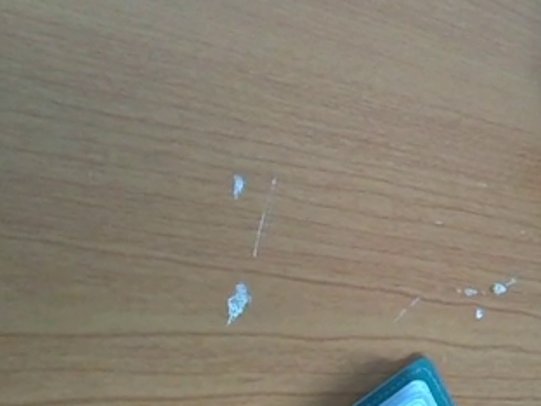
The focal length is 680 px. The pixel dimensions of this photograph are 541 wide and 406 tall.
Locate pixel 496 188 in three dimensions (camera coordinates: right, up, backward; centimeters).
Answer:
(9.6, 0.6, -28.1)

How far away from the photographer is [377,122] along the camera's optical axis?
0.26 meters

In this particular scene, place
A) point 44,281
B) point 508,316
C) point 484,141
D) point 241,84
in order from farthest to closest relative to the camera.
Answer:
point 484,141 → point 508,316 → point 241,84 → point 44,281

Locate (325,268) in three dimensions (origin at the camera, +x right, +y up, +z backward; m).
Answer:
(0.019, -0.022, -0.230)

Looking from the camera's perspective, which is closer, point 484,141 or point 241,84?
point 241,84

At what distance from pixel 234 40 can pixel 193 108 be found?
33 mm

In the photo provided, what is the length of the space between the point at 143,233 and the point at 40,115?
0.144 feet

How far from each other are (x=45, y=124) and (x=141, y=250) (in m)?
0.04

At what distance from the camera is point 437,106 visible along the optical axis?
0.28m

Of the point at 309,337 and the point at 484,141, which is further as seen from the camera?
the point at 484,141

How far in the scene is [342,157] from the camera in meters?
0.25

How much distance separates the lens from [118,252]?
0.656 ft

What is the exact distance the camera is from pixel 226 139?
0.23 m

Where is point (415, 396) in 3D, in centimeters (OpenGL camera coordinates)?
(4.4, -5.9, -20.2)

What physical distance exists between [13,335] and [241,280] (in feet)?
0.22

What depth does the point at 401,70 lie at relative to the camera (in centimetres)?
27.7

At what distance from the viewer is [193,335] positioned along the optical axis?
0.661ft

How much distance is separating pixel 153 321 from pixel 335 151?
0.303 feet

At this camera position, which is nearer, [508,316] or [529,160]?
[508,316]

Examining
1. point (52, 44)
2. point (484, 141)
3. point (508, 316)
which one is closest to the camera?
point (52, 44)

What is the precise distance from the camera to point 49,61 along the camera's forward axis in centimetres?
21.0

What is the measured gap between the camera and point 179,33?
23.4cm
